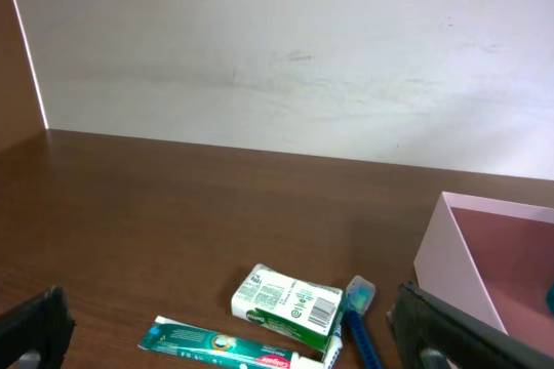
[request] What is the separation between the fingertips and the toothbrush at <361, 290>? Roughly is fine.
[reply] Around 26 cm
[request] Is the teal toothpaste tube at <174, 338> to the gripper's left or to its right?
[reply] Left
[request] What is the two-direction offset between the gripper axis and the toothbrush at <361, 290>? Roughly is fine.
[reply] Right: 12 cm, down: 15 cm
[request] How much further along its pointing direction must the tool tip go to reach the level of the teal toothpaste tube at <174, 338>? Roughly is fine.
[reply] Around 12 cm
